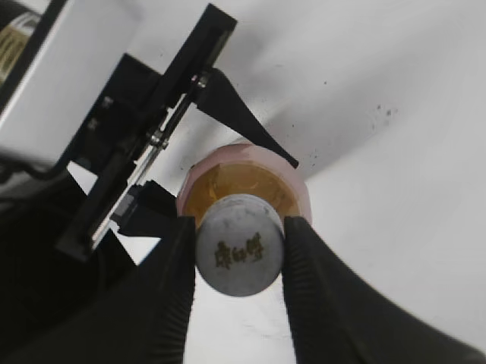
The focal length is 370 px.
Query: lateral delta fingertips to the cap
Result: 1 mm to the left.
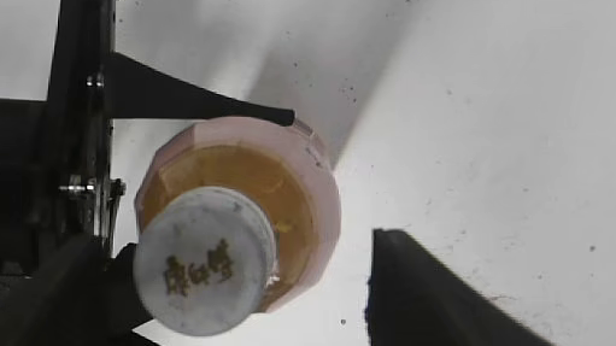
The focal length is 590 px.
Query: lateral delta fingertips to the cap at x=206, y=261
Result: 6 mm to the left.
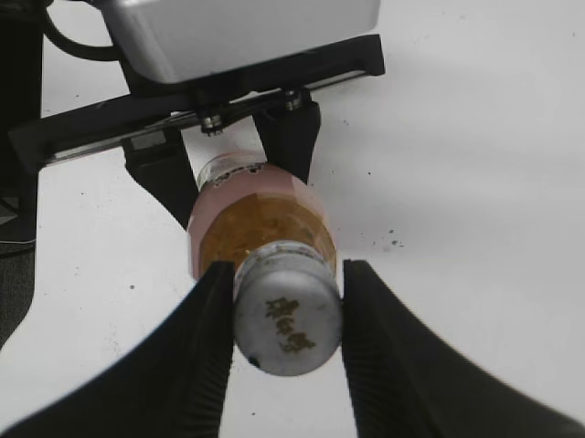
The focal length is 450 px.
Query: lateral delta fingertips to the cap at x=287, y=319
Result: 1 mm to the left.
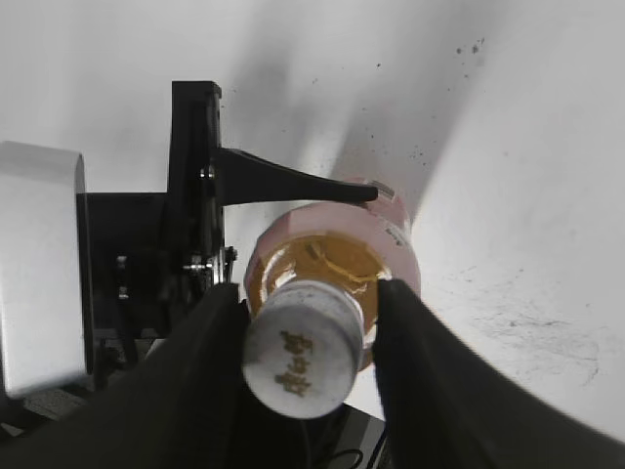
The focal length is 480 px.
Query: lateral delta fingertips to the cap at x=302, y=358
Result: 2 mm to the left.
